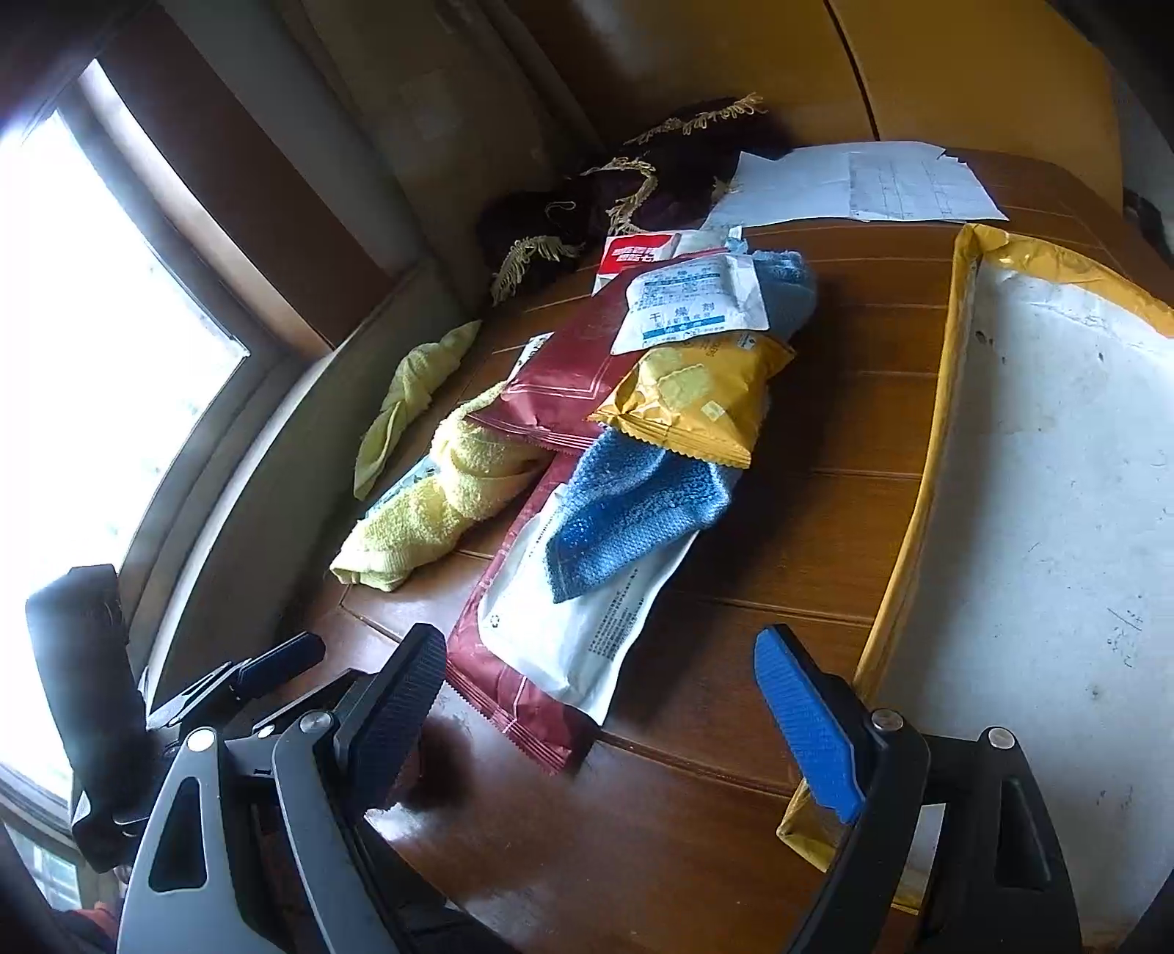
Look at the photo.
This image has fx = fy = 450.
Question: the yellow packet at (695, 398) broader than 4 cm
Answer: yes

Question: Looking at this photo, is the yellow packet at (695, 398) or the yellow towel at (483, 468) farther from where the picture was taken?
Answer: the yellow towel

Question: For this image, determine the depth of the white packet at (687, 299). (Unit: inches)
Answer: about 7.0 in

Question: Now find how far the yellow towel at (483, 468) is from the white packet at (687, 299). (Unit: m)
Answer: about 0.127 m

